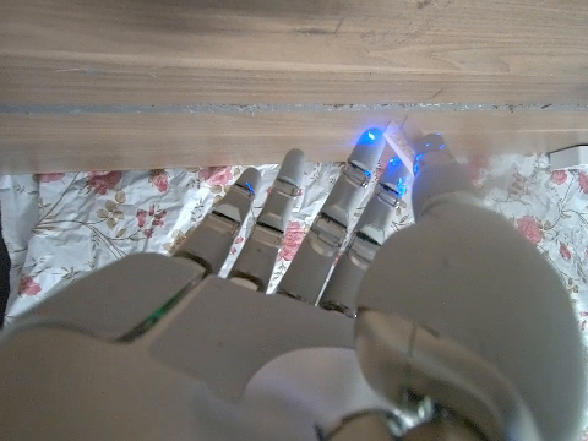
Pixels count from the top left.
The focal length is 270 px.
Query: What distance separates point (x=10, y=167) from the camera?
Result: Looks like 463 millimeters.
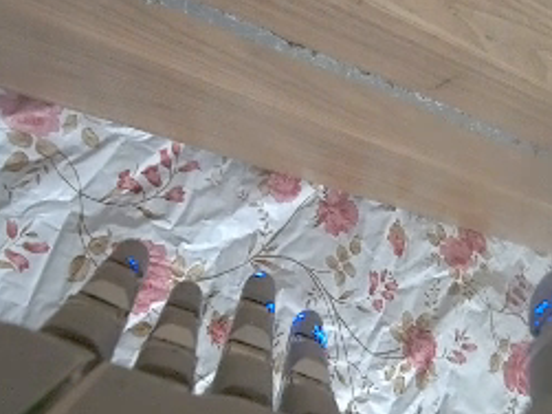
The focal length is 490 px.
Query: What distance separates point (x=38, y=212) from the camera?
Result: Looks like 512 millimeters.
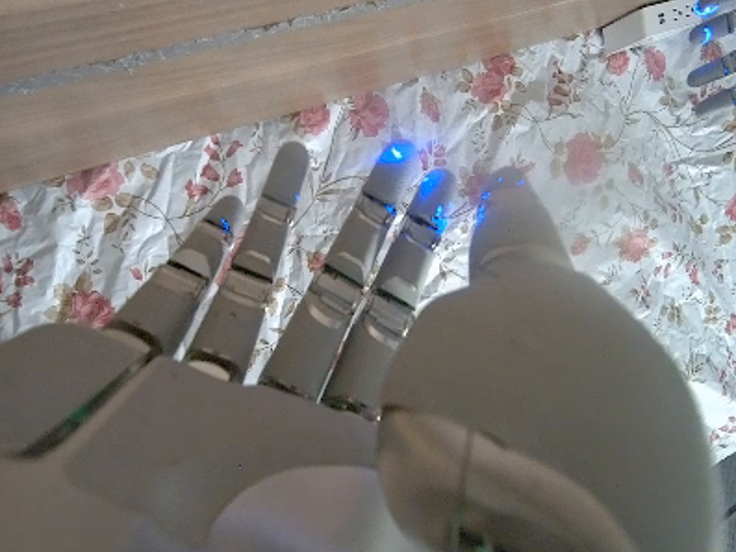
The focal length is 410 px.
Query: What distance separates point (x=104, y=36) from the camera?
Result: Looks like 217 millimeters.
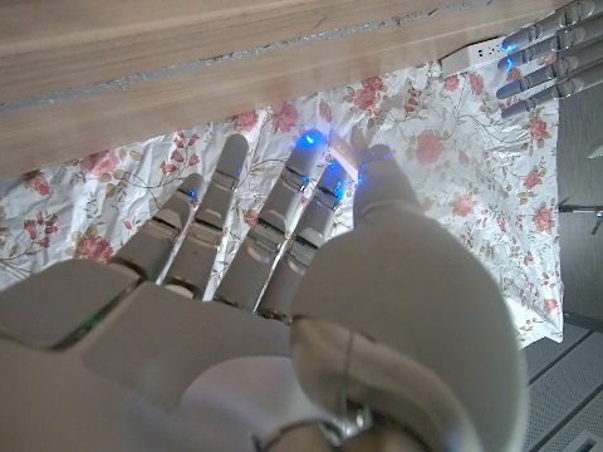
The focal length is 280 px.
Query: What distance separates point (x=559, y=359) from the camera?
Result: Looks like 1714 millimeters.
